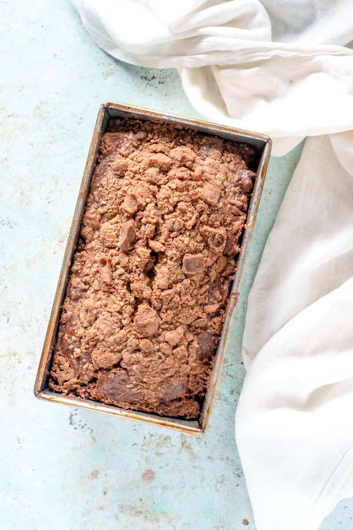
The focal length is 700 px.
<question>What is the true length of the metal loaf pan at [71, 244], not its size in pixels, in centimetres?</question>
<answer>23.5 cm</answer>
<question>Would a 9.6 cm slot accommodate the metal loaf pan at [71, 244] widthwise? True or false?</question>
<answer>False</answer>
<question>More than 10 cm wide: is that true of the baked loaf? True or false?</question>
<answer>True</answer>
<question>Can u tell how long the baked loaf is
Answer in centimetres.</question>
<answer>22.1 cm</answer>
